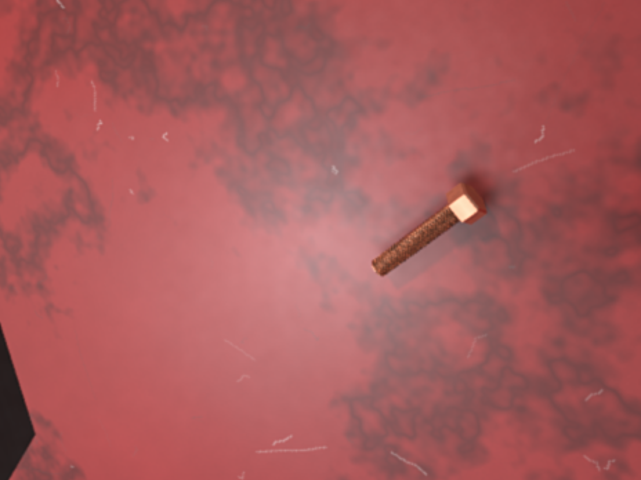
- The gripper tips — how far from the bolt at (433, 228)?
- Approximately 5.6 centimetres.
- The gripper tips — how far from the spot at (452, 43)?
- Approximately 7.8 centimetres.
